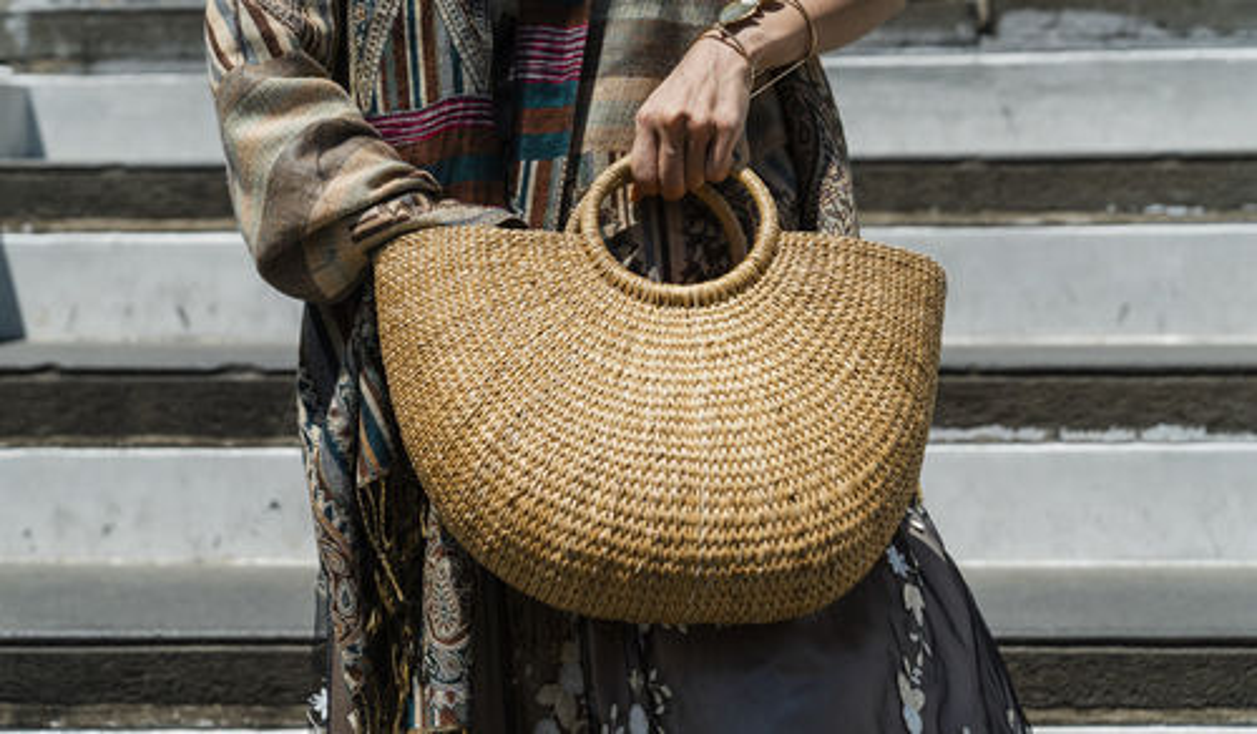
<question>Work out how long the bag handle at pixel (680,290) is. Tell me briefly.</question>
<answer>I'd say 14.7 cm.</answer>
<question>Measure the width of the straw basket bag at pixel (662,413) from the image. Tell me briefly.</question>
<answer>Roughly 36.9 cm.</answer>
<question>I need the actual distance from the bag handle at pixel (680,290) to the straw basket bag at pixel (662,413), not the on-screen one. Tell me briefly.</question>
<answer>My estimate is 10.0 cm.</answer>
